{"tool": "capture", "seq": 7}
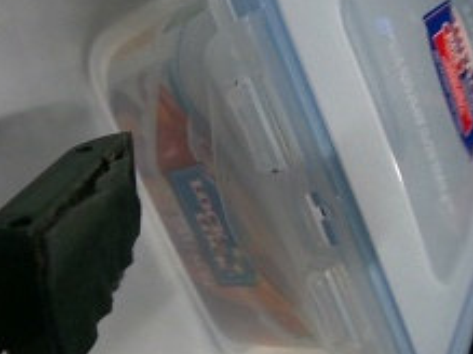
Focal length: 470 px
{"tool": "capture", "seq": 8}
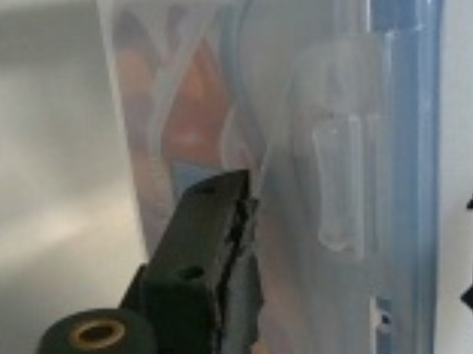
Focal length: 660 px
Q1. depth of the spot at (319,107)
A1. Roughly 9.3 centimetres.

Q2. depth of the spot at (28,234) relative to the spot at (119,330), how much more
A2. Roughly 8.7 centimetres.

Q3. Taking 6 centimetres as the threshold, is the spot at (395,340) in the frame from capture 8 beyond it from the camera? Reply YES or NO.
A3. YES.

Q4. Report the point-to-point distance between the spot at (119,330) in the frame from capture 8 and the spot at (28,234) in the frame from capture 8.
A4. Roughly 9.4 centimetres.

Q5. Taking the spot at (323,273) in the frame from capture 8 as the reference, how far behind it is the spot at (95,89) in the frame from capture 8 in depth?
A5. Roughly 9.7 centimetres.

